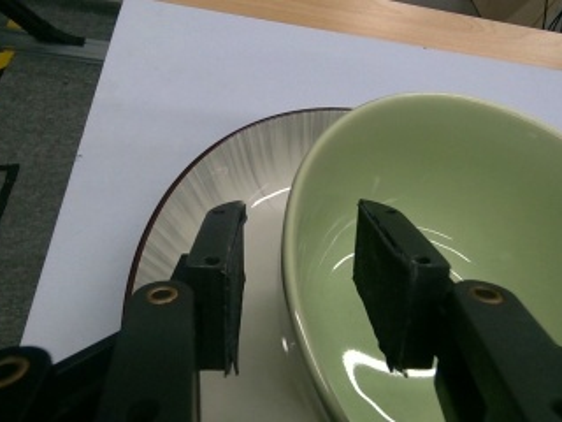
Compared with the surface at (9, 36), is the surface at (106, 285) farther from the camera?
nope
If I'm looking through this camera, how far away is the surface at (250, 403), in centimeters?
12.7 cm
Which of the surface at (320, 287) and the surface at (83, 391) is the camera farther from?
the surface at (320, 287)
